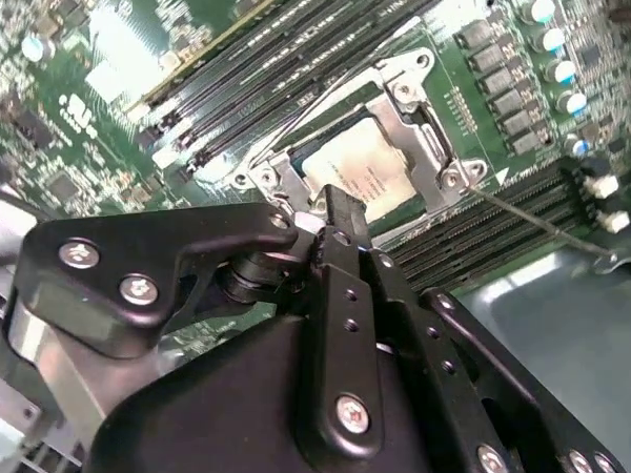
**Distance from camera: which is greater, point (463, 296) or the motherboard socket located at (414, 100)?**
point (463, 296)

**Between point (547, 183) and point (563, 466), which is further from where the shot was taken?**
point (547, 183)

**What's the distance between point (463, 296) and the cpu located at (360, 164)? Give it in centimeters. Roughly is fine.**
10

**If I'm looking through this camera, how far away is the cpu located at (360, 164)? Give it in centimeters. Roughly is fine.**
19

